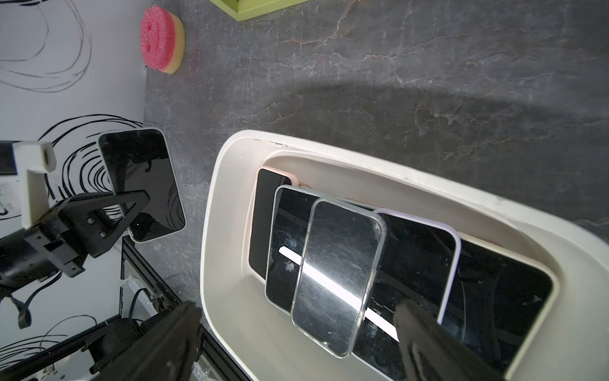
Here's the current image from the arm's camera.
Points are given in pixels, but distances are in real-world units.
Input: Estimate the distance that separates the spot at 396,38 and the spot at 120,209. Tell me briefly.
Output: Just about 38.7 cm.
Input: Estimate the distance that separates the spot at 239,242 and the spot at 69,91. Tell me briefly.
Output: Just about 49.9 cm.
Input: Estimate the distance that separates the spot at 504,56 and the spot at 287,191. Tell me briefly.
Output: Just about 22.9 cm.
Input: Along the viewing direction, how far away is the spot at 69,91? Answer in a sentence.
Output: I'd estimate 45.8 cm.
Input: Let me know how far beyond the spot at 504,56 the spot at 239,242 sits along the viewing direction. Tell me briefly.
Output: 15.8 cm.
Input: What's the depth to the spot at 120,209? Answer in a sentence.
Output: I'd estimate 28.4 cm.
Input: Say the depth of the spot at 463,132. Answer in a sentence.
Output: It's 20.0 cm away.
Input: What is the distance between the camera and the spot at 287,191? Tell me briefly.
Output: Roughly 25.3 cm.
